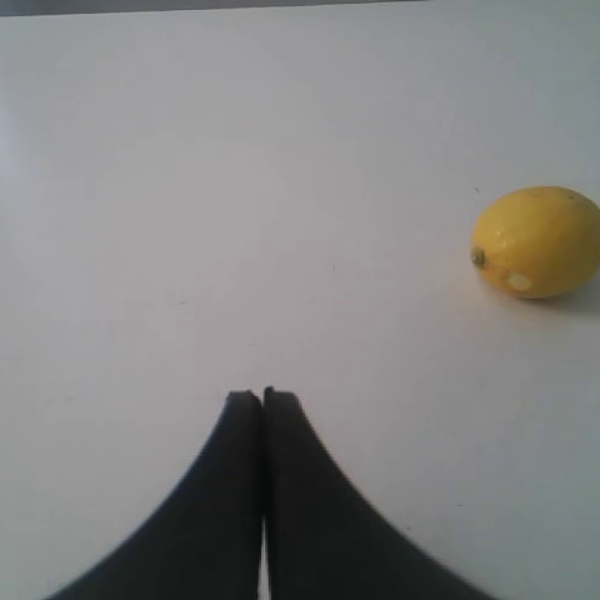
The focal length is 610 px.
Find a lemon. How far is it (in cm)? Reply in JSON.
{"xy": [539, 240], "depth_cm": 28.6}
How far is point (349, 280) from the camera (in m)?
0.336
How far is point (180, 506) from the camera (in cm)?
7.9
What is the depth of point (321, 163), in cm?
42.6
